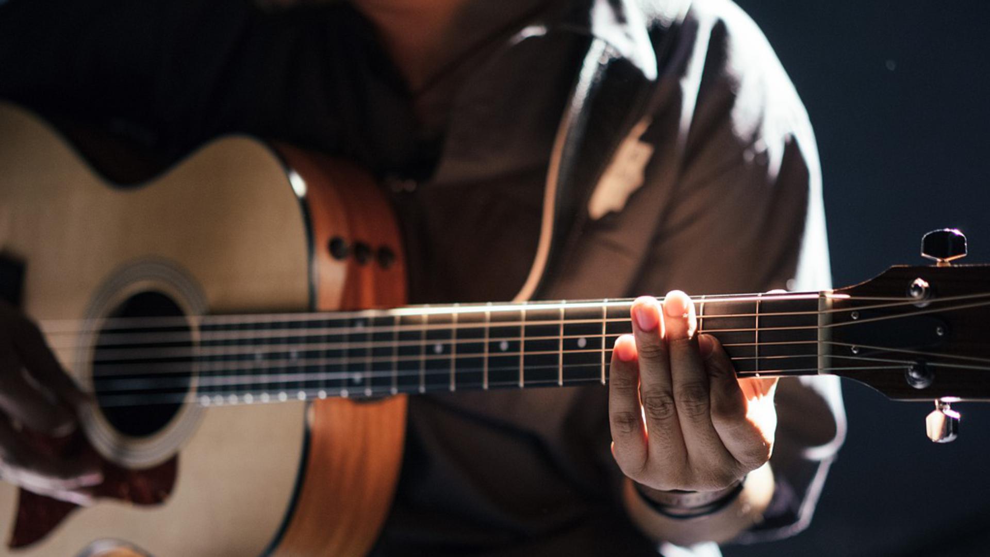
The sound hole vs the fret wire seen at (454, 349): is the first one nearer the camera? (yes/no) no
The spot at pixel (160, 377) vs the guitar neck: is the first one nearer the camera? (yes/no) no
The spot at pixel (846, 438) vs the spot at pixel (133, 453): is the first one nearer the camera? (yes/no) yes
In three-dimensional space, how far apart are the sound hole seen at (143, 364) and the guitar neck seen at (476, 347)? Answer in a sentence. The straight-line distance between the sound hole seen at (143, 364) and the guitar neck seen at (476, 347) is 0.267 metres.
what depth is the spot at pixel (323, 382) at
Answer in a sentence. The camera depth at the spot at pixel (323, 382) is 0.787 metres.
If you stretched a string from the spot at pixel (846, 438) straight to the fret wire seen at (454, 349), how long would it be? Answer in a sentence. Measured point to point, the spot at pixel (846, 438) and the fret wire seen at (454, 349) are 0.233 metres apart.
